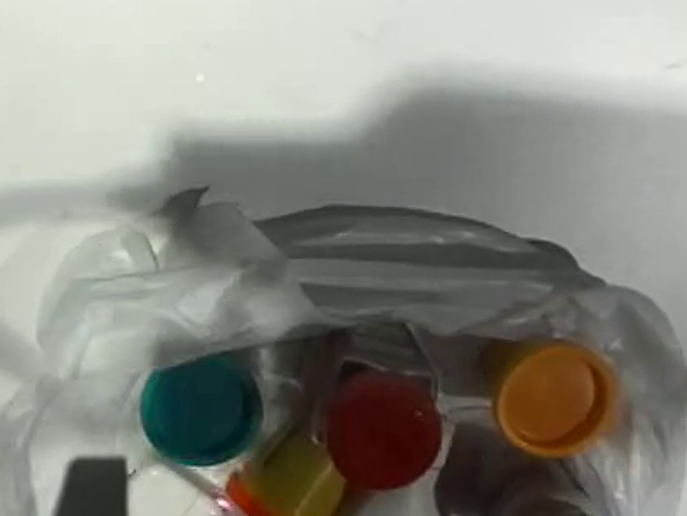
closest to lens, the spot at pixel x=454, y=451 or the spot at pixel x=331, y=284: The spot at pixel x=331, y=284
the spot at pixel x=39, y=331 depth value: 54.9 cm
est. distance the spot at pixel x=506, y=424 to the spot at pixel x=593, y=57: 16.1 cm
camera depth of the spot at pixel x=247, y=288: 48.5 cm
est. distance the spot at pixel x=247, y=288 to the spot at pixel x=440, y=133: 12.0 cm
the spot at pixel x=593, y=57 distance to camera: 54.5 cm
